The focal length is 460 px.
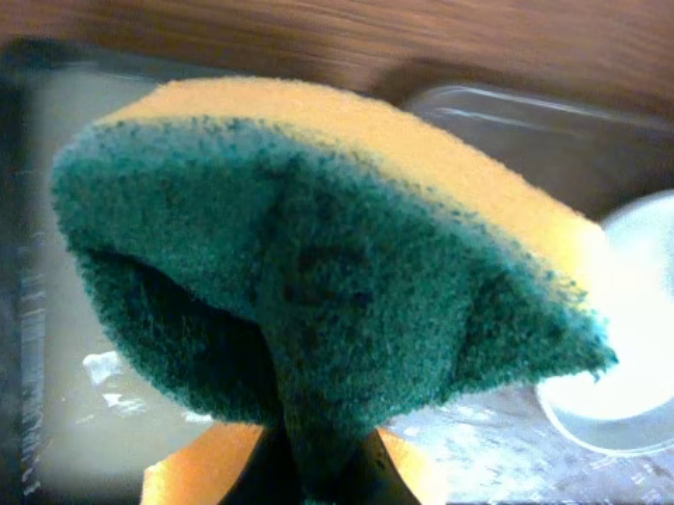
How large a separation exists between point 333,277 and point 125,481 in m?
0.298

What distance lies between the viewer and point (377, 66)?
256 mm

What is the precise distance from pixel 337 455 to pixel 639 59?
318 mm

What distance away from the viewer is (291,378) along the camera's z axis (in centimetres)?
6.9

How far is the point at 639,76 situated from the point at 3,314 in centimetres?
40.2

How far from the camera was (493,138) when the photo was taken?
27.4cm

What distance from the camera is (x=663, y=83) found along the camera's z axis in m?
0.287

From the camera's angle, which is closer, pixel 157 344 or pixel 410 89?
pixel 157 344

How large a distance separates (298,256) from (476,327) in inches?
1.02

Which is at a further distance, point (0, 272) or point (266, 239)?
point (0, 272)

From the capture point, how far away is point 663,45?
0.922 ft

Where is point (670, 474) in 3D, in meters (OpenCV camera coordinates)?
(0.262, 0.175, 0.361)

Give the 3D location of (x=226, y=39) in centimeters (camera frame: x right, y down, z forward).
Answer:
(-5.9, -11.3, 23.9)

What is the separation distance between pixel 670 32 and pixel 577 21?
62 millimetres

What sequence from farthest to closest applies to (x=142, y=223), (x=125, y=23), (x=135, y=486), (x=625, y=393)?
(x=625, y=393) > (x=135, y=486) > (x=125, y=23) > (x=142, y=223)

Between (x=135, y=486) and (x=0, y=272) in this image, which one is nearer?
(x=0, y=272)

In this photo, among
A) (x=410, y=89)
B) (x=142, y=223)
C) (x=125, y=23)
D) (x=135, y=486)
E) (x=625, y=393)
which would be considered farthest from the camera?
(x=625, y=393)

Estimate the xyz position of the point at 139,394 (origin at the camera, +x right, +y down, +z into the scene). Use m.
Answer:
(-0.120, 0.086, 0.272)

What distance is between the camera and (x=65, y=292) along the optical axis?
0.251m

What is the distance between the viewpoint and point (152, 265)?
2.59 inches

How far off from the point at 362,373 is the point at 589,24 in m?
0.293

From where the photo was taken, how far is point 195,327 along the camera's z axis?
0.237ft

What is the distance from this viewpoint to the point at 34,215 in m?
0.238
